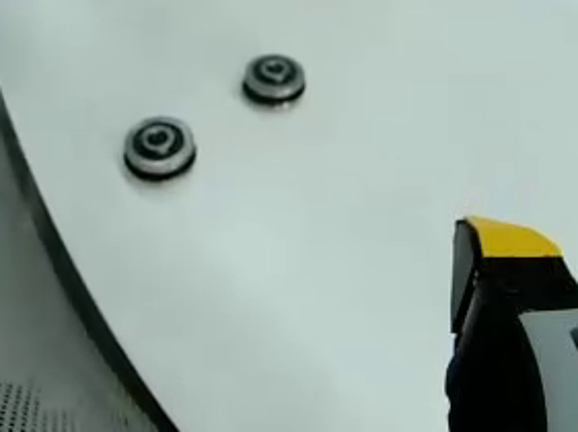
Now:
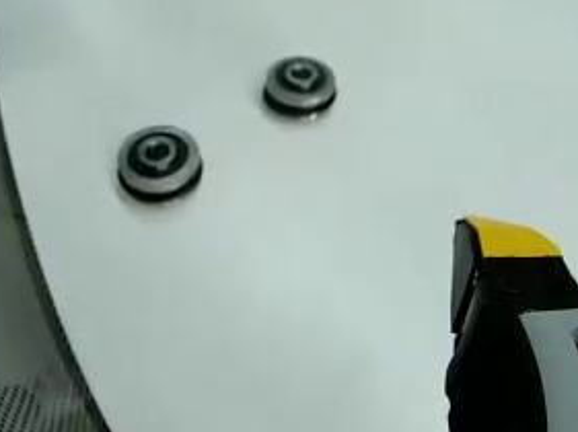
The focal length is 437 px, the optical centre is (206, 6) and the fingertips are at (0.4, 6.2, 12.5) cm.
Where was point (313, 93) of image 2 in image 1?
[285, 85]
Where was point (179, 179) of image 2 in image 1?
[177, 162]
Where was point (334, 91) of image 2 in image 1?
[303, 83]
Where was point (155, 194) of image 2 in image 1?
[157, 174]
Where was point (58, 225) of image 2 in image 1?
[76, 203]
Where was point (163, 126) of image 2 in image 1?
[162, 117]
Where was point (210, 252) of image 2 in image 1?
[210, 232]
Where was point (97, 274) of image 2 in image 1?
[115, 246]
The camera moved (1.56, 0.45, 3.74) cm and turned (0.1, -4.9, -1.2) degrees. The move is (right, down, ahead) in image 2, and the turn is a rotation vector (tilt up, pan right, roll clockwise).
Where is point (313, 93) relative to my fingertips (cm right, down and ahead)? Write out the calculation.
Same point in image 1: (285, 85)
Lens distortion: too large to triangulate
Depth by eye ≈ 23.7 cm
Right of the camera ≈ 6.0 cm
Down from the camera ≈ 4.9 cm
From the fingertips = (right, down, depth) - fingertips = (6.0, 4.9, 23.7) - (0.4, 6.2, 12.5) = (5.6, -1.3, 11.2) cm
Between the fingers? no
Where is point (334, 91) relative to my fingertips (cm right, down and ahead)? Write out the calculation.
Same point in image 1: (303, 83)
Lens distortion: too large to triangulate
Depth by eye ≈ 24.2 cm
Right of the camera ≈ 7.4 cm
Down from the camera ≈ 4.9 cm
From the fingertips = (right, down, depth) - fingertips = (7.4, 4.9, 24.2) - (0.4, 6.2, 12.5) = (7.0, -1.3, 11.7) cm
Between the fingers? no
